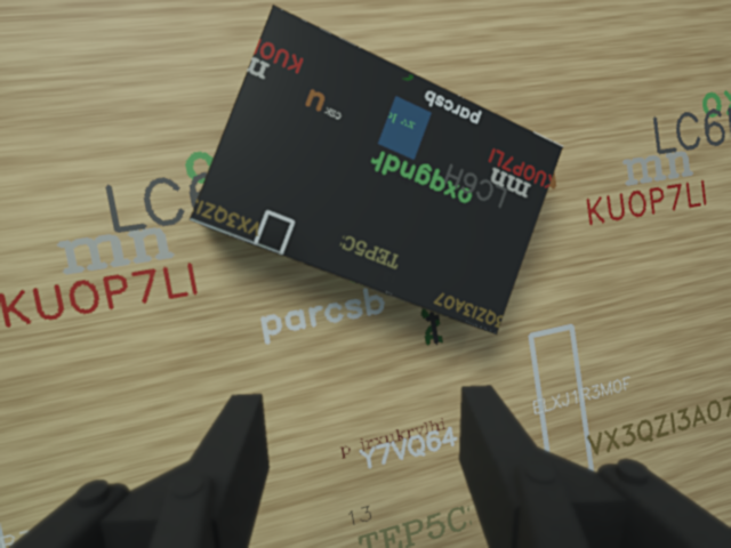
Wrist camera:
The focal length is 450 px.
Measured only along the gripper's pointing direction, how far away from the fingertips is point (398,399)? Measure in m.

0.112 meters

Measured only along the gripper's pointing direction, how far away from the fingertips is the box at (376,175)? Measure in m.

0.102 meters

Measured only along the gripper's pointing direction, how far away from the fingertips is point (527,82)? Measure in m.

0.164 meters

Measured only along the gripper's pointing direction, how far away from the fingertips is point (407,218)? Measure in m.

0.101 meters

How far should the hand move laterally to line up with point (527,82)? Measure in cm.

9.1 centimeters right

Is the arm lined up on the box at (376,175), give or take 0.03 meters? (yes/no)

No

